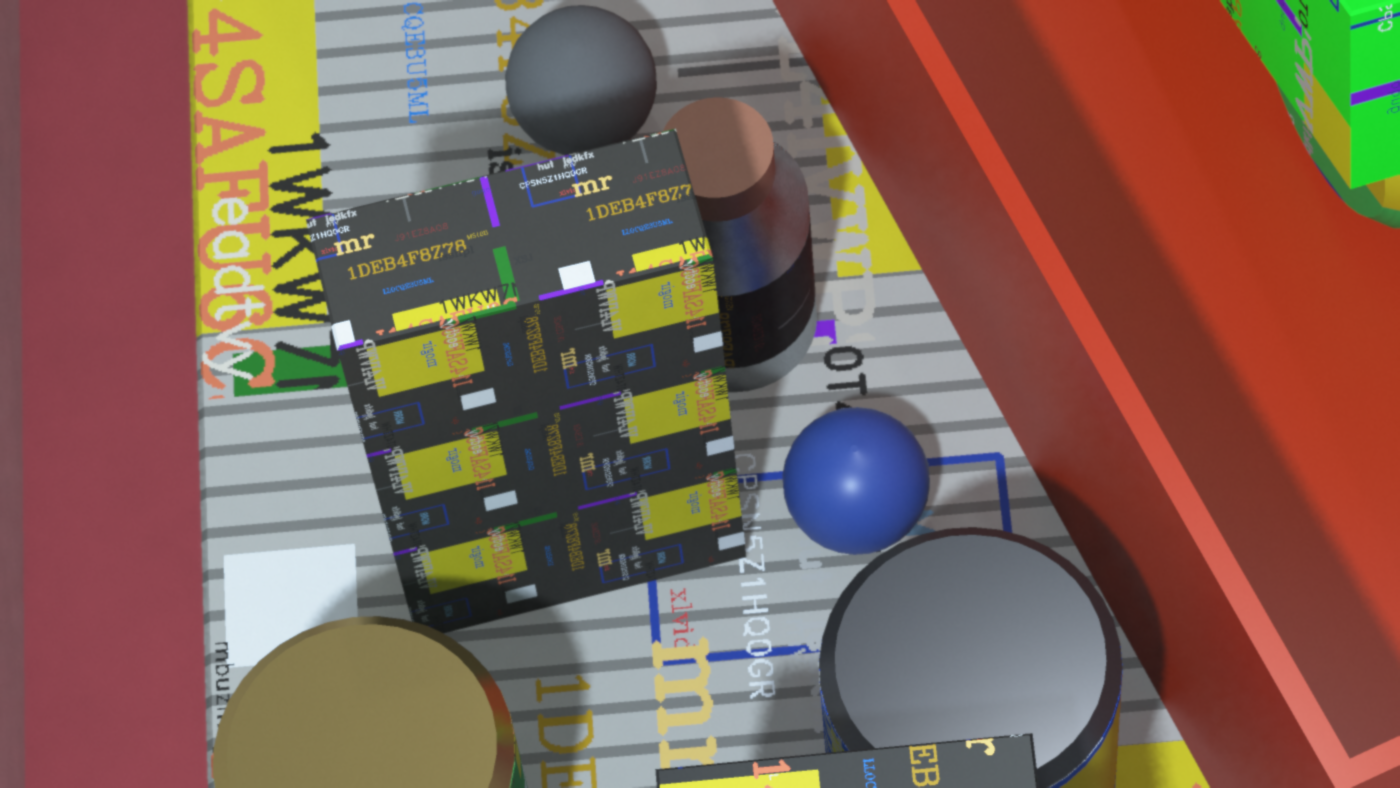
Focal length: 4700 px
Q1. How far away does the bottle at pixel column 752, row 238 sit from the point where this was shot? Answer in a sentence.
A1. Measured from the camera, the bottle at pixel column 752, row 238 is 1.24 m away.

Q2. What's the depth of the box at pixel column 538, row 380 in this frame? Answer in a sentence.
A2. From the viewpoint of this photo, the box at pixel column 538, row 380 is 1.16 m away.

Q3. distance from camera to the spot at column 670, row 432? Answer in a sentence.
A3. Along the camera's viewing axis, the spot at column 670, row 432 is 1.20 m out.

